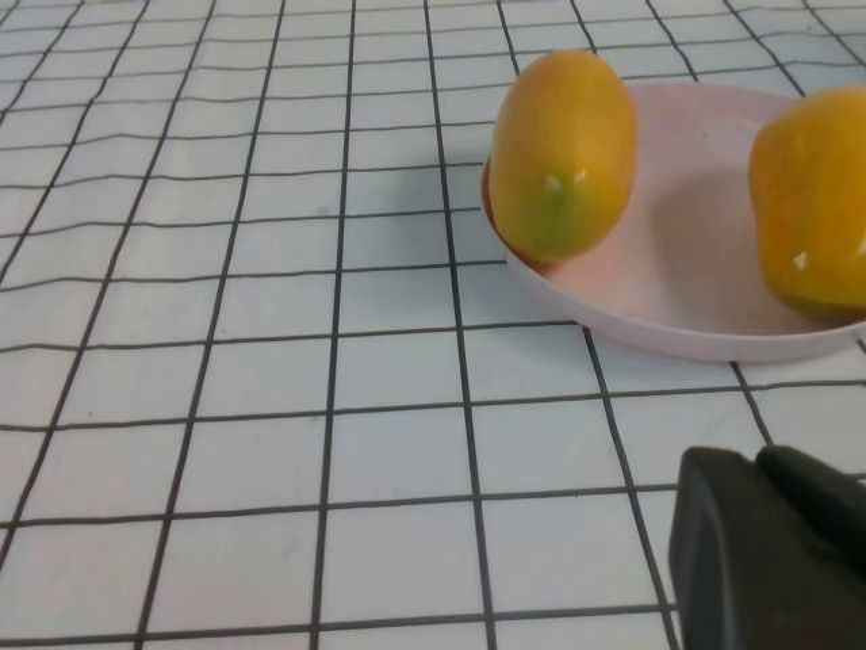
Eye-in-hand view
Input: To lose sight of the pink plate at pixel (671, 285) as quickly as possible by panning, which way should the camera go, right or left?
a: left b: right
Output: a
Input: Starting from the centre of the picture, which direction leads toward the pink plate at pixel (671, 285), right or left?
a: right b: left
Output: a
